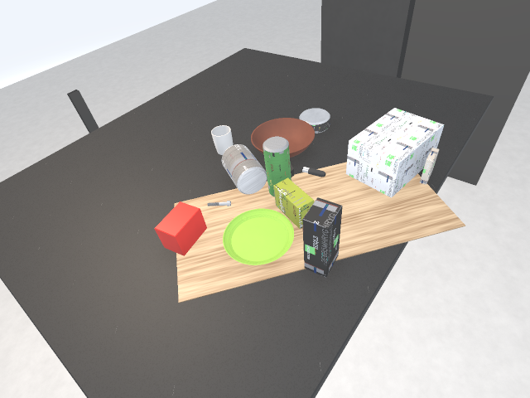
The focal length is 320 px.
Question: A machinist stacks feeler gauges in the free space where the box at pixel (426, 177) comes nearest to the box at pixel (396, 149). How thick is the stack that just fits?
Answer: 7 millimeters.

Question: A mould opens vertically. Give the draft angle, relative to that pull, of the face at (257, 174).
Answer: 1°.

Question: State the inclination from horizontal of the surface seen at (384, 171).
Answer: 90°.

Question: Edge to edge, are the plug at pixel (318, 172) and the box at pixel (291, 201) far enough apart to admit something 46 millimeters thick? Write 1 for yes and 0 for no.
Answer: 1

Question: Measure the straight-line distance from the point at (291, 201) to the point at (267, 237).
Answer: 87 millimeters.

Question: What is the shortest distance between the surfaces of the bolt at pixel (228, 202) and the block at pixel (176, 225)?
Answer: 51 millimeters.

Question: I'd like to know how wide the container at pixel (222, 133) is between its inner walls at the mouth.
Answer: 48 millimeters.

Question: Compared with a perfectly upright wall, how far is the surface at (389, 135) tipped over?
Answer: 90°.

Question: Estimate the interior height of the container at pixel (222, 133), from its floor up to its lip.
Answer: 57 millimeters.

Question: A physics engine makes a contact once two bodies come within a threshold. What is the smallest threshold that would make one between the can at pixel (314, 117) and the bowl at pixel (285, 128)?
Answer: 14 millimeters.

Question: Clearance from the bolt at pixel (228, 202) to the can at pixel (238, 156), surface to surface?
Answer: 30 millimeters.

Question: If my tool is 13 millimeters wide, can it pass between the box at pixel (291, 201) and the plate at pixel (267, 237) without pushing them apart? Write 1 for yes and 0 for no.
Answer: 0

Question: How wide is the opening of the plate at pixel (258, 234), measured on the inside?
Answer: 139 millimeters.

